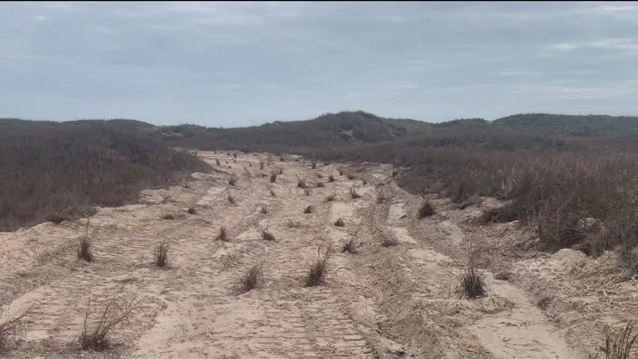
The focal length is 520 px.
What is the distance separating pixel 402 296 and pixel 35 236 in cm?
606

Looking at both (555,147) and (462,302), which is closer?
(462,302)

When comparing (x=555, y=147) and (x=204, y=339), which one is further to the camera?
(x=555, y=147)

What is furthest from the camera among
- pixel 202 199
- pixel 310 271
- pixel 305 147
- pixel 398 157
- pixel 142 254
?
pixel 305 147

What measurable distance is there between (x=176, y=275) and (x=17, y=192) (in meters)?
5.92

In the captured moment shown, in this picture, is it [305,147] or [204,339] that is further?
[305,147]

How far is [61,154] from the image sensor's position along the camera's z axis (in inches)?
717

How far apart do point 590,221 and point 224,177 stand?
14049mm

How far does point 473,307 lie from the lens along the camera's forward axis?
5.49m

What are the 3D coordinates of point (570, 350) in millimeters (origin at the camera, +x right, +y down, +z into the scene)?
(2110, 1437, 4355)

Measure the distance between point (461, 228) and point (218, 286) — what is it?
4.72 metres

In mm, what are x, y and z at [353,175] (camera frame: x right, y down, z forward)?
(1350, -165, 20578)

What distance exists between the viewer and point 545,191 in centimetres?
921

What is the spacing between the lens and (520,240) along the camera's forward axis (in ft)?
25.5

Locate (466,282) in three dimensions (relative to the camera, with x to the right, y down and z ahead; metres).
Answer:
(1.68, 1.17, 5.90)

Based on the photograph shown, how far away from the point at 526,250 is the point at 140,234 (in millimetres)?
6618

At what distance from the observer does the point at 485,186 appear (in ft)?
39.2

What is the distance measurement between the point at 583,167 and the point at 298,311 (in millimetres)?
7486

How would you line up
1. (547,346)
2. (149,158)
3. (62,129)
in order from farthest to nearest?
(62,129)
(149,158)
(547,346)

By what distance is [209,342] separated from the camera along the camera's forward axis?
4992 millimetres

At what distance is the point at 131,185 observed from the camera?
45.5 ft

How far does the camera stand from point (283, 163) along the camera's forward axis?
27.2 meters

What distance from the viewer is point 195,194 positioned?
14.9 metres
